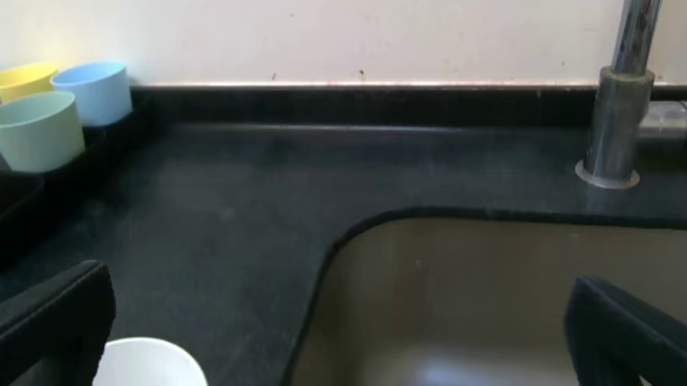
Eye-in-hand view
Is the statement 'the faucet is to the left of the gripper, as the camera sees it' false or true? false
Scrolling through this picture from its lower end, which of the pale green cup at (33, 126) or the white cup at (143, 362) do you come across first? the white cup
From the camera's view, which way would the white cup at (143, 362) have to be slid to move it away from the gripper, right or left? left
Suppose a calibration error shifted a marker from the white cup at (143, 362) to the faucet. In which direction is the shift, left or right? right
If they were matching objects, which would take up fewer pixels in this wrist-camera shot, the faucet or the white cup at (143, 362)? the faucet
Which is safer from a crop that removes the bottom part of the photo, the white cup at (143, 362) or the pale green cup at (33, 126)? the pale green cup
